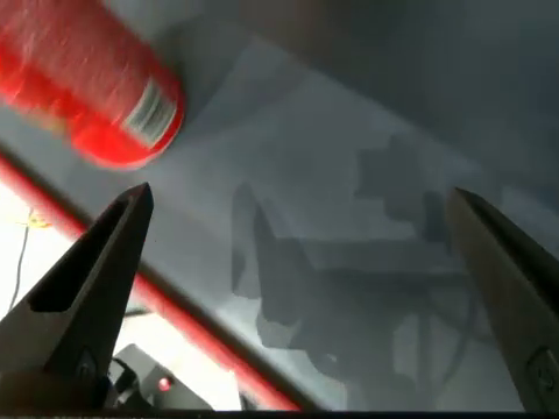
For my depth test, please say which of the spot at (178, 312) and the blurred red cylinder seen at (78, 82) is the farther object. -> the spot at (178, 312)
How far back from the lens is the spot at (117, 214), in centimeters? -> 10.5 cm
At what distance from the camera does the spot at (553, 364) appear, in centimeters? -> 7.6 cm
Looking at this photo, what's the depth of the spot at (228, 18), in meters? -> 0.249 m
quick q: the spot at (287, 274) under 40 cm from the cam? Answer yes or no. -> yes
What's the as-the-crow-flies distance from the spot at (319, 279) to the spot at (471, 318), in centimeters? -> 7.9 cm
